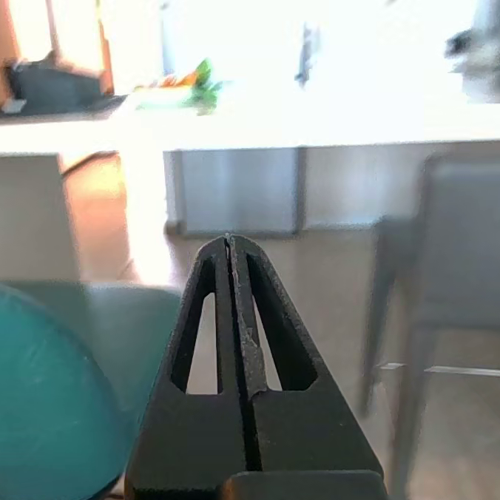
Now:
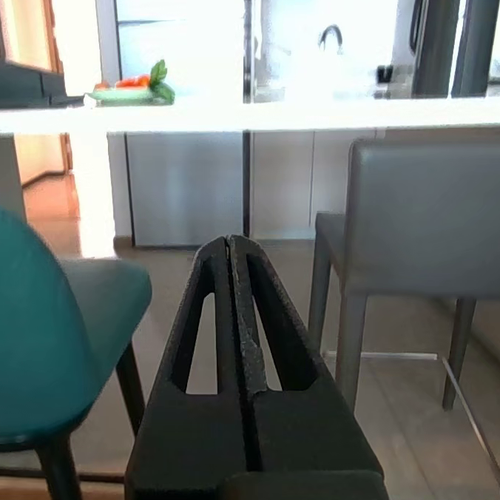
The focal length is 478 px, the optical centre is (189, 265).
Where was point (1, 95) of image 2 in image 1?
[37, 103]
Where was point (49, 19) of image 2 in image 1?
[96, 1]
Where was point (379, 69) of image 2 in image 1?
[457, 37]
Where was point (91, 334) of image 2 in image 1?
[124, 393]
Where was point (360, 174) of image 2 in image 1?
[432, 195]
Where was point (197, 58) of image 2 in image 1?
[248, 37]
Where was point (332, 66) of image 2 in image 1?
[397, 37]
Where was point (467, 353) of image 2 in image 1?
out of view
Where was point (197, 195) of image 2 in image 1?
[247, 182]
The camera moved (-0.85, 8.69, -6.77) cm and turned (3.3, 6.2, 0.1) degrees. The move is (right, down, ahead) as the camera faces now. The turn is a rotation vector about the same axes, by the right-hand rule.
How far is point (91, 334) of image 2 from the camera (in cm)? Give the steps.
Same point in image 1: (124, 393)
Lens distortion: small
With the camera's turn undone = (124, 393) rotated by (-3.3, -6.2, -0.1) degrees = (69, 426)
Disparity in y = 426 - 334 = 92 px
Pixels from centre = 426 - 265 = 161 px
Depth = (focal length * move down - pixels from centre * move ahead) / disparity = (478 * 8.69 - 161 * (-6.77)) / 92 = (4153.82 - (-1089.97)) / 92 = 5243.79 / 92 = 57.0 cm
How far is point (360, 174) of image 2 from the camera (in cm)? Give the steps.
Same point in image 1: (432, 195)
Lens distortion: small
With the camera's turn undone = (432, 195) rotated by (-3.3, -6.2, -0.1) degrees = (369, 225)
Disparity in y = 225 - 174 = 51 px
Pixels from centre = 225 - 265 = -40 px
Depth = (focal length * move down - pixels from centre * move ahead) / disparity = (478 * 8.69 - (-40) * (-6.77)) / 51 = (4153.82 - 270.8) / 51 = 3883.02 / 51 = 76.1 cm
